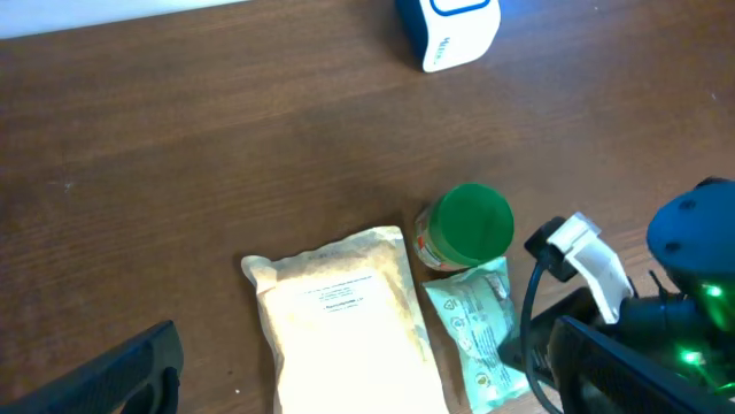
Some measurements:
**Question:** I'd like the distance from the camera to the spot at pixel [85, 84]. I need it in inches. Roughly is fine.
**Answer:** 14 inches

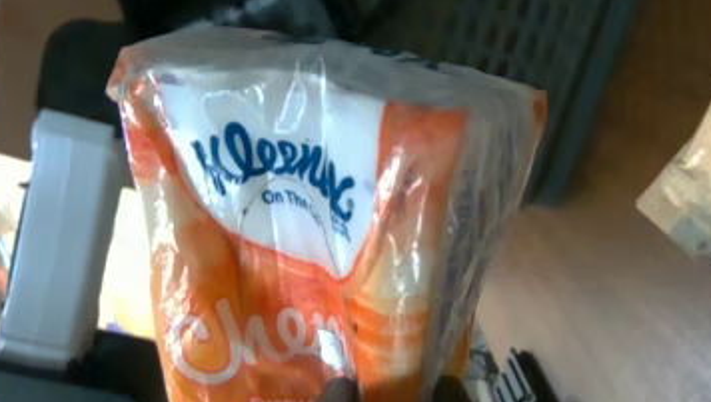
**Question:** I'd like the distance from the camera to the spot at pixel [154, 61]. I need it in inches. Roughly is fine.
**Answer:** 4 inches

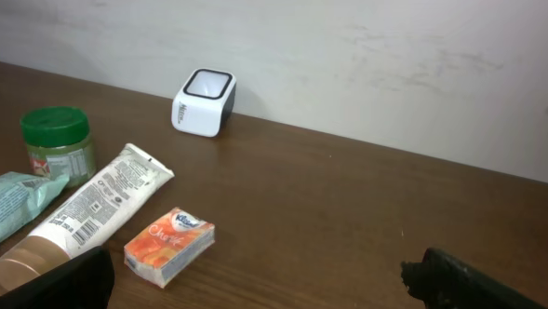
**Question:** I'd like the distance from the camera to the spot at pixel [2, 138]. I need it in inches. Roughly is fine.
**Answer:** 17 inches

